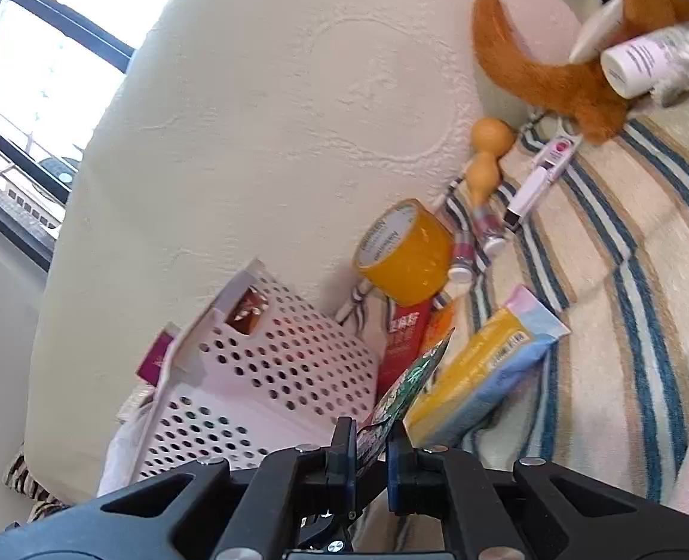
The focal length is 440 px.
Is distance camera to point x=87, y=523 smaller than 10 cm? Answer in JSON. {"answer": true}
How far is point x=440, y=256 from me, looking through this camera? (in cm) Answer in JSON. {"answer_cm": 42.2}
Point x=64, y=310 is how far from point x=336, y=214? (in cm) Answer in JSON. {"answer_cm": 62.4}
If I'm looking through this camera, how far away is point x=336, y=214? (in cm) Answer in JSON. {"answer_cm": 53.0}
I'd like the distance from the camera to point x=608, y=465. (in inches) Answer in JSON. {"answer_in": 5.8}
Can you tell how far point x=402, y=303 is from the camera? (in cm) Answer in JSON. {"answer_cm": 45.5}
